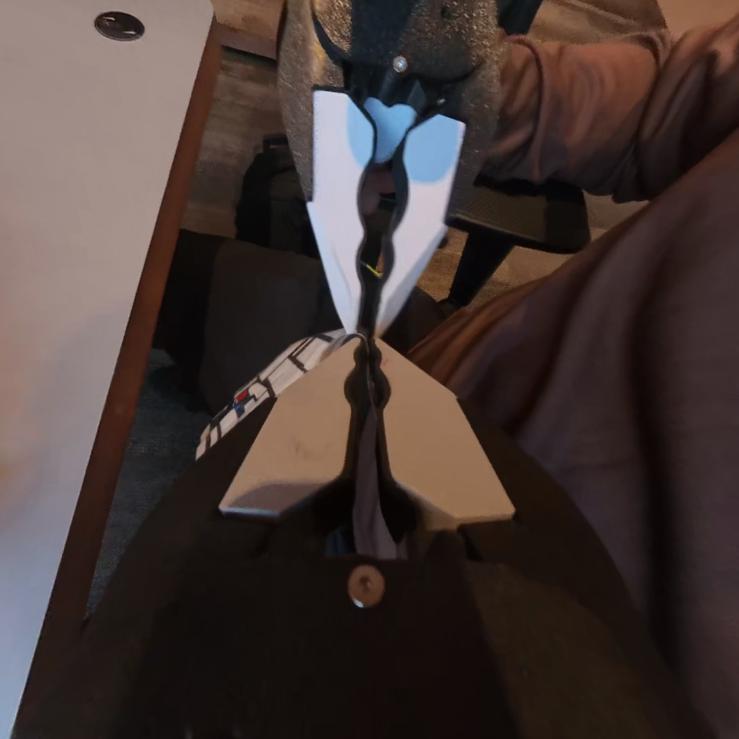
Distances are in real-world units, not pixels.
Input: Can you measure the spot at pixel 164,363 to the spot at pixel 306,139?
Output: 859mm
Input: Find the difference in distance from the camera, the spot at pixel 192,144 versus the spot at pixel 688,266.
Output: 120mm
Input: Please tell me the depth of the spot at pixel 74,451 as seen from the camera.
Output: 161mm
